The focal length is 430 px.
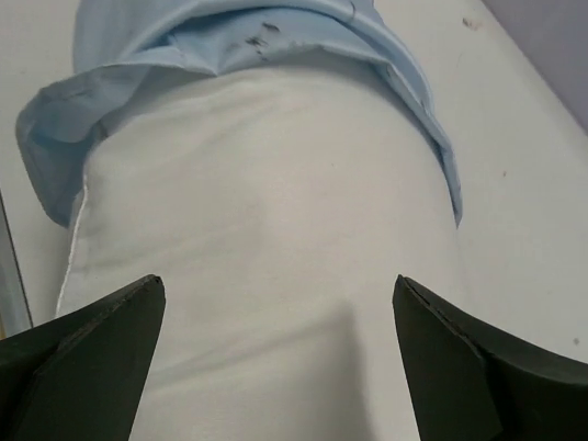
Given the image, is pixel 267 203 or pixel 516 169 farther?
pixel 516 169

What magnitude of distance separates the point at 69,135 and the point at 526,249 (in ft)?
1.550

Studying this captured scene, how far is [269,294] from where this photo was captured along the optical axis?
0.551 ft

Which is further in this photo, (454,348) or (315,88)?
(315,88)

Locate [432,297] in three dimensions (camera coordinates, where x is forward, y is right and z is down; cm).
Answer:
(12.0, 3.9, 2.2)

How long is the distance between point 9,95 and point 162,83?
34.4 cm

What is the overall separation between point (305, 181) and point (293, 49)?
6.6 cm

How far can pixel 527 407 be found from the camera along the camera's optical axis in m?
0.064

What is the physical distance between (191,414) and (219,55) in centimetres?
15.5

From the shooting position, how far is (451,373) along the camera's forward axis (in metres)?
0.095

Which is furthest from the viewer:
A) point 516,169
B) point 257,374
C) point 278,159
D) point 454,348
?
point 516,169

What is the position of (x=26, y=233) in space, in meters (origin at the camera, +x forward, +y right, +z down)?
(0.385, -0.241, 0.011)

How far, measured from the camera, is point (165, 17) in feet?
0.644

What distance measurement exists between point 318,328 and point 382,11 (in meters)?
0.590

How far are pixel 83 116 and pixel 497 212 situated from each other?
45.4cm

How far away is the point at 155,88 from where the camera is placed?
0.659ft

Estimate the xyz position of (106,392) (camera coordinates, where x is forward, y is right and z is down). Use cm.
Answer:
(10.4, -4.6, 4.2)

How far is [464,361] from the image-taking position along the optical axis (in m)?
0.087

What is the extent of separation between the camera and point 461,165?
0.526 m

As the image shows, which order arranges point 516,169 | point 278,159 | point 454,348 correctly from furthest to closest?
point 516,169, point 278,159, point 454,348

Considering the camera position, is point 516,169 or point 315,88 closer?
point 315,88

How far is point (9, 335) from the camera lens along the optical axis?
1.130ft

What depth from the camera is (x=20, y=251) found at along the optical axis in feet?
1.234
